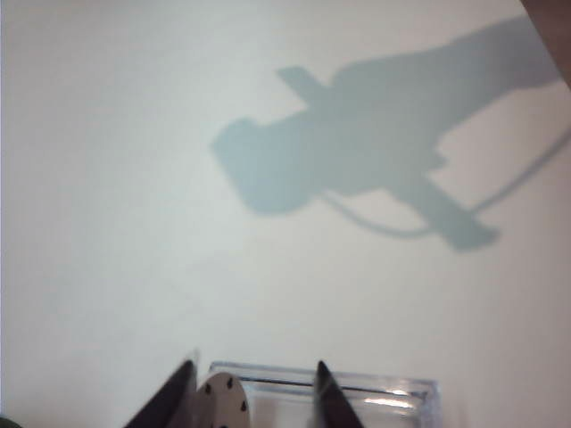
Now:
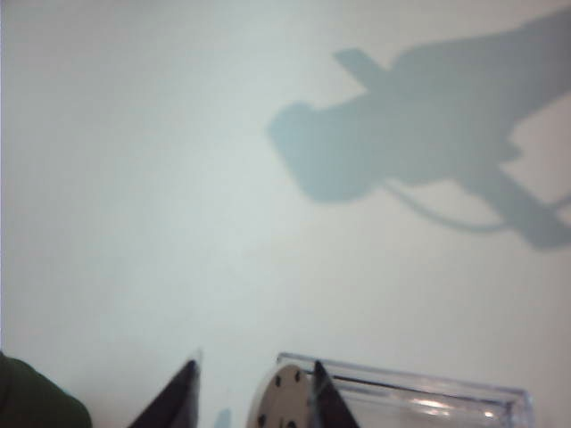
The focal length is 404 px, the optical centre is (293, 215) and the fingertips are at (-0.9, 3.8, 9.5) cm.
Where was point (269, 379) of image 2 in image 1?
[199, 387]
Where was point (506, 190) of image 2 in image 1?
[431, 197]
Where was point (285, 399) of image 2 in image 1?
[217, 406]
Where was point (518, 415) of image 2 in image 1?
[429, 403]
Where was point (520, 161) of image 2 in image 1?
[446, 170]
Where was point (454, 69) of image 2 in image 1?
[389, 84]
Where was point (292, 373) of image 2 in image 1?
[223, 380]
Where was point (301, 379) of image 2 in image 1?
[233, 386]
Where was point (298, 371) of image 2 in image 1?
[230, 378]
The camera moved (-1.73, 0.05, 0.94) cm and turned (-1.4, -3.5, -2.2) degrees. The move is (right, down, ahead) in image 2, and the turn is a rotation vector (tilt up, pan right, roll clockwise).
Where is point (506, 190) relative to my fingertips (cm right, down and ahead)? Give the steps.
Match in image 1: (431, 197)
Lens distortion: small
Corrected for the turn = (431, 197) rotated by (1.4, 3.5, 2.2) degrees = (460, 192)
Parallax in x = 460 - 506 = -46 px
Pixels from centre = 460 - 293 = 167 px
Depth = (focal length * move right - pixels from centre * move ahead) / parallax = (404 * (-1.73) - 167 * 0.94) / (-46) = (-698.92 - 156.98) / (-46) = -855.9 / (-46) = 18.6 cm
Right of the camera = (x - centre x) * depth / focal length = (506 - 293) * 18.6 / 404 = 9.8 cm
Down from the camera = (y - centre y) * depth / focal length = (190 - 215) * 18.6 / 404 = -1.2 cm
From the fingertips = (right, down, depth) - fingertips = (9.8, -1.2, 18.6) - (-0.9, 3.8, 9.5) = (10.7, -5.0, 9.1) cm
Between the fingers? no
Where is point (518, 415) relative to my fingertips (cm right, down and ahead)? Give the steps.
Match in image 1: (429, 403)
Lens distortion: small
Corrected for the turn = (429, 403) rotated by (1.4, 3.5, 2.2) degrees = (448, 401)
Parallax in x = 448 - 518 = -70 px
Pixels from centre = 448 - 293 = 155 px
Depth = (focal length * move right - pixels from centre * move ahead) / parallax = (404 * (-1.73) - 155 * 0.94) / (-70) = (-698.92 - 145.7) / (-70) = -844.62 / (-70) = 12.1 cm
Right of the camera = (x - centre x) * depth / focal length = (518 - 293) * 12.1 / 404 = 6.7 cm
Down from the camera = (y - centre y) * depth / focal length = (415 - 215) * 12.1 / 404 = 6.0 cm
From the fingertips = (right, down, depth) - fingertips = (6.7, 6.0, 12.1) - (-0.9, 3.8, 9.5) = (7.6, 2.2, 2.6) cm
Between the fingers? no
